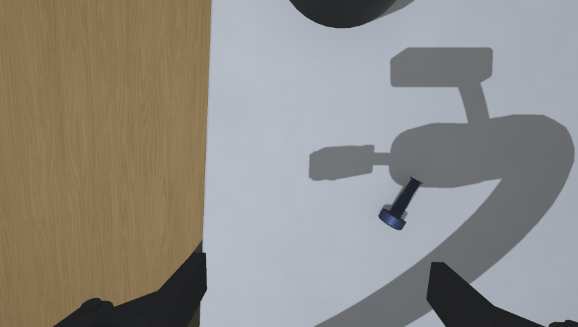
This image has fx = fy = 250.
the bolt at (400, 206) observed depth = 22.2 cm
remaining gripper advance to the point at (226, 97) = 13.3 cm
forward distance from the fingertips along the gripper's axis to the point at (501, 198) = 13.8 cm
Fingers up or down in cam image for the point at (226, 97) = up
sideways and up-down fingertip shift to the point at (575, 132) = 24.1 cm to the right and 5.3 cm up
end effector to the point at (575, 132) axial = 13.9 cm
